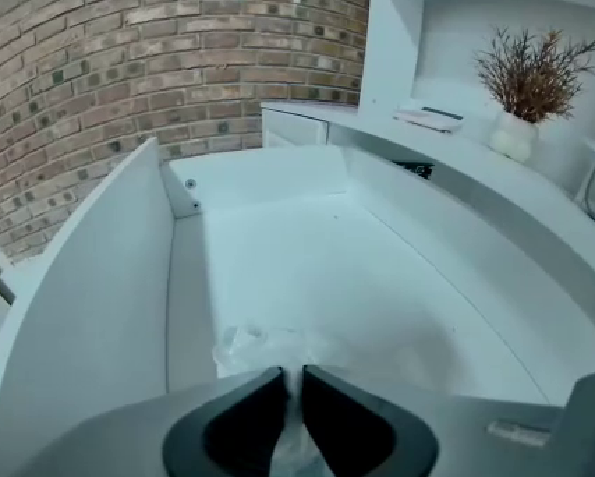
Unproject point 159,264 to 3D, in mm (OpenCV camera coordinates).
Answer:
(-127, 21, 170)

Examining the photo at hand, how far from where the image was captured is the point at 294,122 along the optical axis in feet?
1.389

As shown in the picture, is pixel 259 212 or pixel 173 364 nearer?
pixel 173 364

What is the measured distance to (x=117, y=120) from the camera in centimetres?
52.3

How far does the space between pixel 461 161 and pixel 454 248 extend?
0.090 meters

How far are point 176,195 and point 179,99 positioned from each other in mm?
562

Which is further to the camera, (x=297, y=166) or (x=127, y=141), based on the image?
(x=127, y=141)

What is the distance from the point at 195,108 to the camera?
620mm

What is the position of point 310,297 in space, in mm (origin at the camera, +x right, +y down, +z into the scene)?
(11, 51, 177)

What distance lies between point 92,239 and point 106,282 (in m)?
0.023

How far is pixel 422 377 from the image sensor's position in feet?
0.394

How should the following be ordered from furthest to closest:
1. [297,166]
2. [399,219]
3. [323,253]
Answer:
1. [297,166]
2. [399,219]
3. [323,253]

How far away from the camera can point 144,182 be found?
0.558ft

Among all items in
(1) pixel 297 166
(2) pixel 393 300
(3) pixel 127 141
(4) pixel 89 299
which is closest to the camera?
(4) pixel 89 299

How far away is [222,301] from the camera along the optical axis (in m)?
0.168

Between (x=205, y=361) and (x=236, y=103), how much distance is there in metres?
0.793

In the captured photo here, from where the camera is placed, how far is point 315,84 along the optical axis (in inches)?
28.61

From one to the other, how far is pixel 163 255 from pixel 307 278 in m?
0.146

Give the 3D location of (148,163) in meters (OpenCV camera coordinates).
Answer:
(-0.153, -0.083, 0.188)

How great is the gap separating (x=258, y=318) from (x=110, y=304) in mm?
105

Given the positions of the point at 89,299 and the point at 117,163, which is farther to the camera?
the point at 117,163

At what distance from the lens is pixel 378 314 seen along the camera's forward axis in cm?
16.5

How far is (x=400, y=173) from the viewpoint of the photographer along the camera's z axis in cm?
23.0
